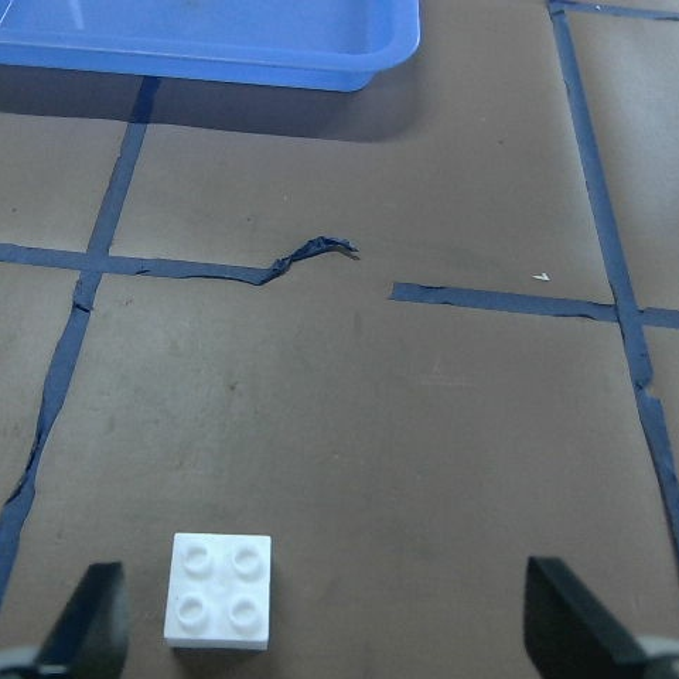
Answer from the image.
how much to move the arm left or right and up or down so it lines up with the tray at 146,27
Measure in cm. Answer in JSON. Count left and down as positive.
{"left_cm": 8.8, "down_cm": -21.7}
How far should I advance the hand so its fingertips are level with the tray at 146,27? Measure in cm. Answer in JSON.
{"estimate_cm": 25.7}
